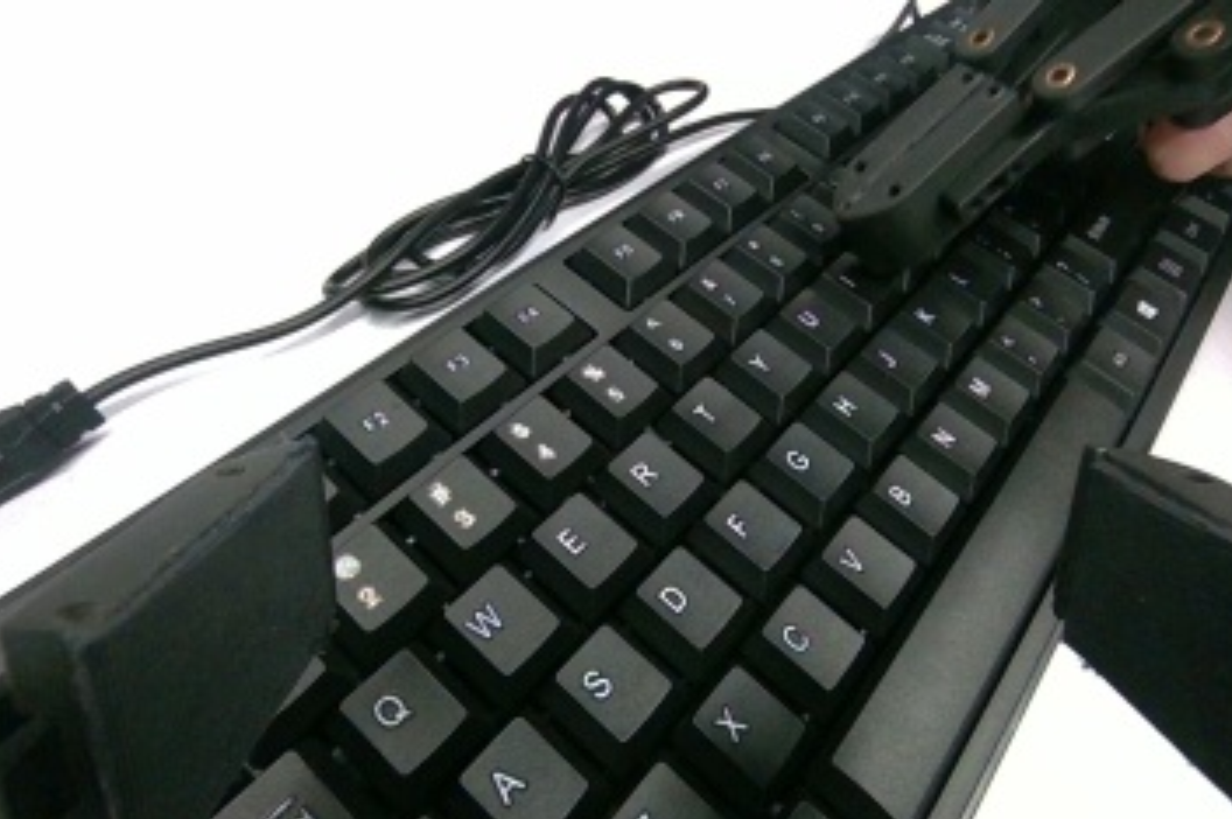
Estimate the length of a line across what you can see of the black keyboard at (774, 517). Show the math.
Physical size ≈ 13.1 cm
Endpoints: (410, 340), (1043, 648)
Size in the image = √((1043 − 410)² + (648 − 340)²) = 704 px
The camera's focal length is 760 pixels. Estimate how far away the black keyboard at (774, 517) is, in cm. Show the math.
Distance from the camera = focal length × physical size ÷ size in the image = 760 × 13.1 ÷ 704 = 14.1 cm
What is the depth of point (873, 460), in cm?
15.1
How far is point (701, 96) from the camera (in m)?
0.23
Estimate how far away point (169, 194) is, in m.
0.19
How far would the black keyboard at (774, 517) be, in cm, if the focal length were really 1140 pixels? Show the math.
Distance from the camera = focal length × physical size ÷ size in the image = 1140 × 13.1 ÷ 704 = 21.2 cm
